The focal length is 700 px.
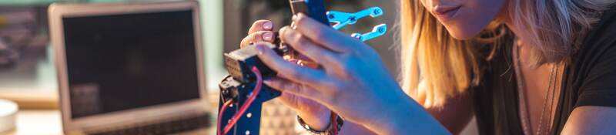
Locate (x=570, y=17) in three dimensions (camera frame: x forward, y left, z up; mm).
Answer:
(903, -339, 65)

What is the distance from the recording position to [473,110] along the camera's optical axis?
122cm

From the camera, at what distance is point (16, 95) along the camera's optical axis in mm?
1433

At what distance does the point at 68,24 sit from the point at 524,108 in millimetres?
774

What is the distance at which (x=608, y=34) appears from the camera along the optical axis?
87cm

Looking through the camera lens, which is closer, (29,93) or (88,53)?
(88,53)

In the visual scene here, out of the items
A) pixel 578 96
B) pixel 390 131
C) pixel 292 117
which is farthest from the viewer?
pixel 292 117

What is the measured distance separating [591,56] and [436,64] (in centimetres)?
31

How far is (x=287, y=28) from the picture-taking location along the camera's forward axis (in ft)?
1.91

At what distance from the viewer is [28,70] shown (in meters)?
1.56

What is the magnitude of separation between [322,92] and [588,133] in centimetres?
39

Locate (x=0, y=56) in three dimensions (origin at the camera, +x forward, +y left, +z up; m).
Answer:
(1.47, 0.65, 0.02)

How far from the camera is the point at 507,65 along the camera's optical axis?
3.80ft

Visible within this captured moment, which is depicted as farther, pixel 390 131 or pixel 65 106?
pixel 65 106

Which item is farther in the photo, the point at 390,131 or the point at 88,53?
the point at 88,53

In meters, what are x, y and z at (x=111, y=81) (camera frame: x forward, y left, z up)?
(1.24, 0.35, -0.02)

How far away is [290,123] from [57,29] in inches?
16.9

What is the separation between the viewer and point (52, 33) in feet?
3.88

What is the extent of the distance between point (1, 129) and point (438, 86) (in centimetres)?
76

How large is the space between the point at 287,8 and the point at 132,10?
1.18ft

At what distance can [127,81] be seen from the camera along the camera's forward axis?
1252 millimetres

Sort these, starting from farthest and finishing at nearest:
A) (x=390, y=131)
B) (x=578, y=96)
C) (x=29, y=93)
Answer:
1. (x=29, y=93)
2. (x=578, y=96)
3. (x=390, y=131)

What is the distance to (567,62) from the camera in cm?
96
